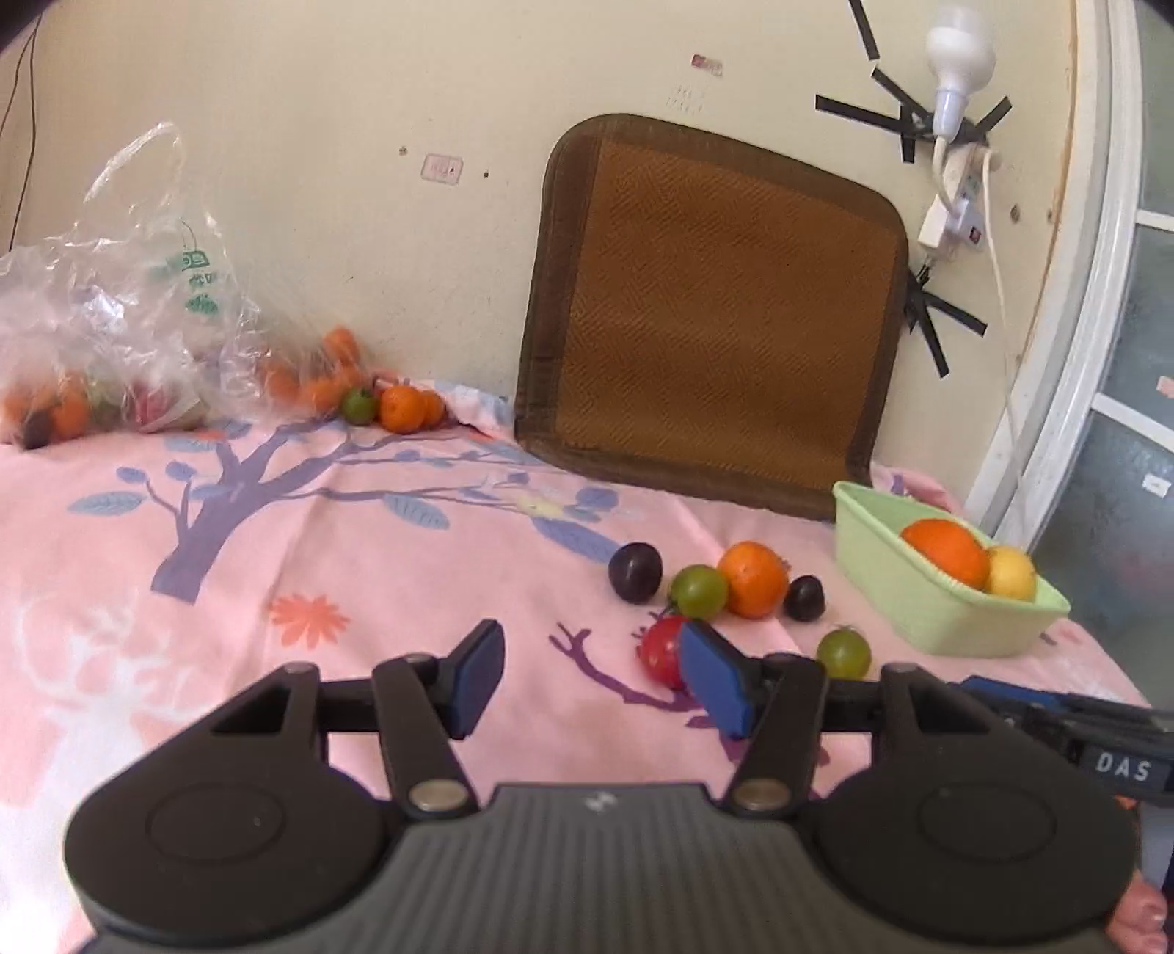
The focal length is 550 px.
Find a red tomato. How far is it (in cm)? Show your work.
Position in the image: (660, 649)
Endpoints: (659, 685), (664, 613)
Size in pixels = √((664 - 659)² + (685 - 613)²) = 72 px
True size ≈ 2.9 cm
Depth = focal length × true size / size in pixels = 550 × 2.9 / 72 = 22.2 cm
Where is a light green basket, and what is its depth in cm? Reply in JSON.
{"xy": [946, 613], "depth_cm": 27.0}
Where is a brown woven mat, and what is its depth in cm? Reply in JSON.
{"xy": [712, 323], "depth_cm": 47.9}
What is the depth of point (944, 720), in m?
0.072
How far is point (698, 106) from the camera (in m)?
0.398
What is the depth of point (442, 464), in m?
0.360
